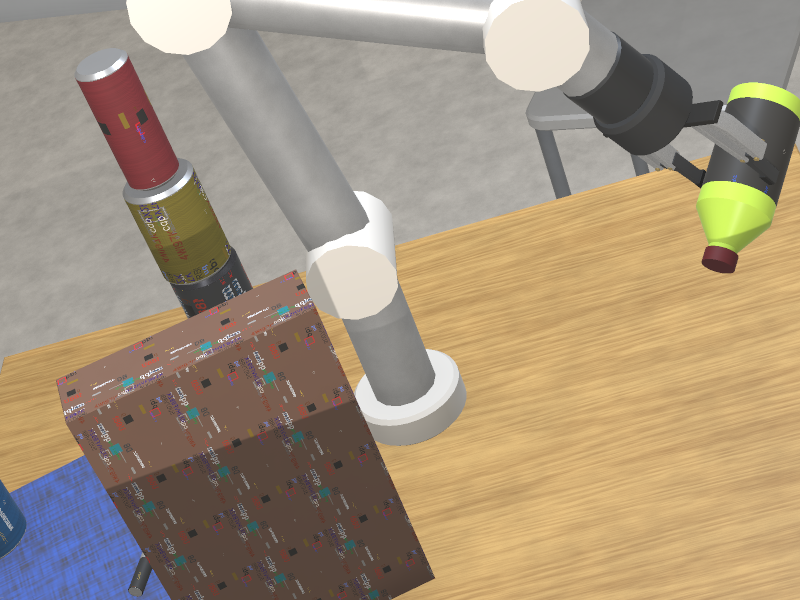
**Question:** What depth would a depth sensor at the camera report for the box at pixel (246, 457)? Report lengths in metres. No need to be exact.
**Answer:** 1.2 m

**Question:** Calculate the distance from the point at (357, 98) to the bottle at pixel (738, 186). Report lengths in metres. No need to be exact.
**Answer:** 2.6 m

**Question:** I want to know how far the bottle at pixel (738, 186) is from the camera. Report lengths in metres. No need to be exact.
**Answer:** 1.4 m

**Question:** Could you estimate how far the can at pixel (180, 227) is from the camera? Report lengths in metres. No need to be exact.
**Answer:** 1.5 m

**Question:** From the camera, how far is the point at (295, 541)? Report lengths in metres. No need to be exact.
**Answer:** 1.3 m

